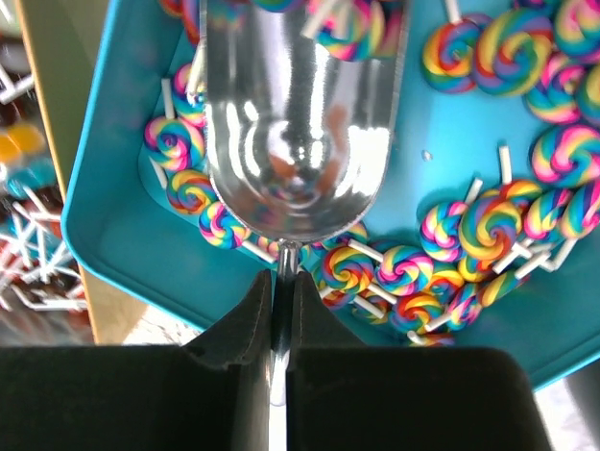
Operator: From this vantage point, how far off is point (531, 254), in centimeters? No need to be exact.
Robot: ~16 centimeters
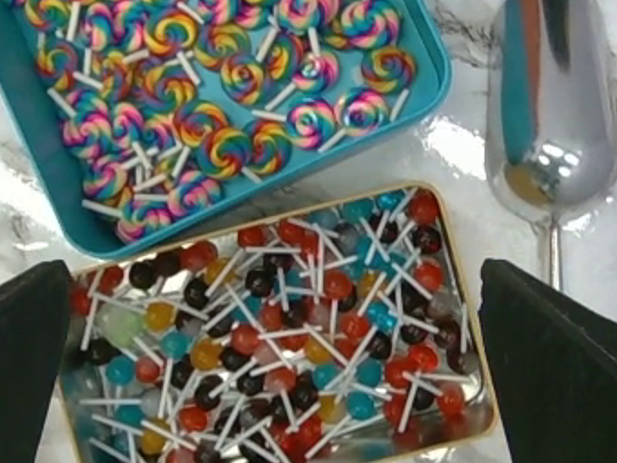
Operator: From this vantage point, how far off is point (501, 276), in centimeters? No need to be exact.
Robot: ~13 centimeters
